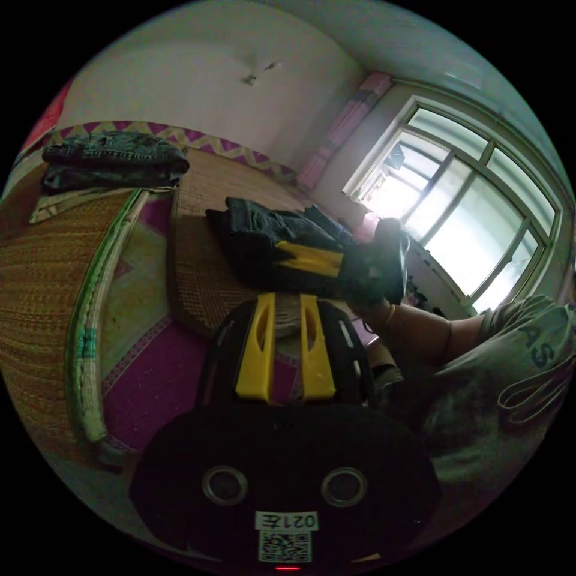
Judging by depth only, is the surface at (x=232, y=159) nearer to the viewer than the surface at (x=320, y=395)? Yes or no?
no

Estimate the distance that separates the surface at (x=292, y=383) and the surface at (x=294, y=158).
111.6in

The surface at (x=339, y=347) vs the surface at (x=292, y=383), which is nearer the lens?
the surface at (x=339, y=347)

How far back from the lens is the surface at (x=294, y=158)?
81.2in

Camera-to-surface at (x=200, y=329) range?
8.6in

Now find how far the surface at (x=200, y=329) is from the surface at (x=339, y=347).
8.1in

